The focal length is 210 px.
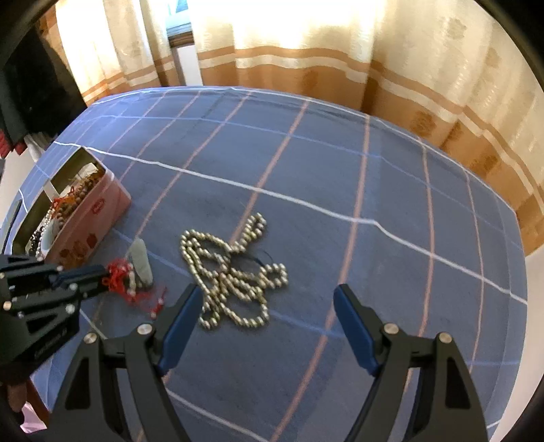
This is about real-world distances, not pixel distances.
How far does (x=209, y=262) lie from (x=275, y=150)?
0.444 ft

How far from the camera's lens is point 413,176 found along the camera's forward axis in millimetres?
191

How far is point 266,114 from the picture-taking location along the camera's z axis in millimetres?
247

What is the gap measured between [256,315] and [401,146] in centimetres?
26.3

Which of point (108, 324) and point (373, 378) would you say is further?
point (108, 324)

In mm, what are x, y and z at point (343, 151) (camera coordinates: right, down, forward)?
(86, -89, 208)

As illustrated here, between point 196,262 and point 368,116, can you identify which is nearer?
point 196,262

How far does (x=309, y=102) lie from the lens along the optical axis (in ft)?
0.841

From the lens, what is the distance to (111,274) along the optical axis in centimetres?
13.8

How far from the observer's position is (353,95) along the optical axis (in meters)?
0.478

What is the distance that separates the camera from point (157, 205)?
0.610 feet

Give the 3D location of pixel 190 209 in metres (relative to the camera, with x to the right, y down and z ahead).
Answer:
(-0.069, -0.021, 0.182)

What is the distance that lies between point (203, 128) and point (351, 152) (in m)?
0.187

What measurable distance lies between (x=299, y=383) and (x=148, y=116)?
410mm

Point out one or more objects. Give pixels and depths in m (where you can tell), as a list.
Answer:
- red cord [119,272]
- pendant [139,260]: 0.152 m
- silver beads [235,272]: 0.151 m

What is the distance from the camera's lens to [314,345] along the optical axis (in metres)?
0.124

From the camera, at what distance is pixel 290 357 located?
12.1cm

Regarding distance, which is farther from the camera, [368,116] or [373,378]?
[368,116]
